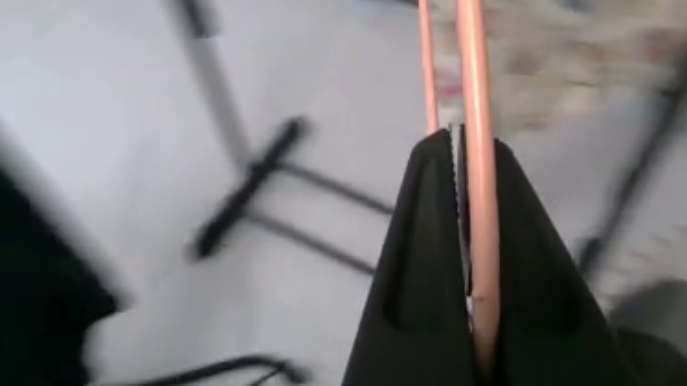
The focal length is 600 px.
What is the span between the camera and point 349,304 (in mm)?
1196

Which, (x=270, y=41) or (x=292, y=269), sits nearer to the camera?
(x=292, y=269)

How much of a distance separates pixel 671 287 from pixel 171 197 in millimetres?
1011

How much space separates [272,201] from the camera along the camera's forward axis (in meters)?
1.339

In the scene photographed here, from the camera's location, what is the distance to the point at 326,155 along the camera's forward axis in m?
1.390

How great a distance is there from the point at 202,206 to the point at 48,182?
360 mm

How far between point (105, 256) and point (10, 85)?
0.595m

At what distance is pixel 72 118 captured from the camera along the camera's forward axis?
4.926ft

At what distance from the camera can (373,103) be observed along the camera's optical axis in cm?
145.5

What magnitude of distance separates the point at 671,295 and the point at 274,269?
74.2 centimetres

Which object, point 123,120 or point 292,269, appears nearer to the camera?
point 292,269

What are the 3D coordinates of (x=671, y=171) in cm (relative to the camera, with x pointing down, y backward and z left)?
(-4.7, -128.6, -74.4)

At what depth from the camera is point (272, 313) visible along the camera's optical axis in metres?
1.206

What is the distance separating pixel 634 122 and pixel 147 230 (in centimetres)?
113.5

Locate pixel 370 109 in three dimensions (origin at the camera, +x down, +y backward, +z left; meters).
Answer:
(-0.203, -1.445, -0.066)

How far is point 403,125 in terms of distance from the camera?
1.415 meters

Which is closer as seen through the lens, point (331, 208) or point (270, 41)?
point (331, 208)

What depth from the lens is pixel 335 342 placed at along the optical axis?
1161 millimetres

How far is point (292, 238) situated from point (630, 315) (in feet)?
2.220

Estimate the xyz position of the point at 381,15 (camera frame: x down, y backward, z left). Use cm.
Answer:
(-48.1, -160.2, -10.3)

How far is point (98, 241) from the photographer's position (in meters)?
1.320
